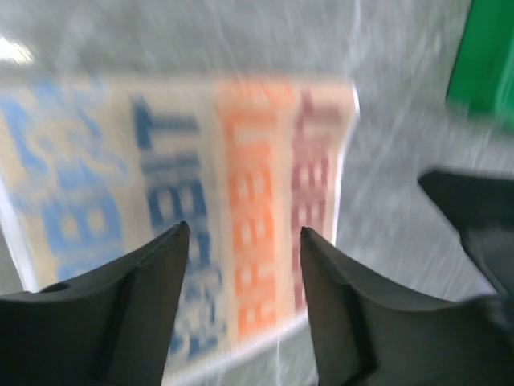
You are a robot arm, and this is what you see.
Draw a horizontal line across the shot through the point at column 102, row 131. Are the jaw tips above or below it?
The jaw tips appear below the point at column 102, row 131 in the shot.
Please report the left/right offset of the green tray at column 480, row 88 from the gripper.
Maybe 261 mm right.
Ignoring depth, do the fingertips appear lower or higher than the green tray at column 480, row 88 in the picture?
In the picture, the fingertips appear lower than the green tray at column 480, row 88.
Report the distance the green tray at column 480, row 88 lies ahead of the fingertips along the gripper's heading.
Something like 244 mm.
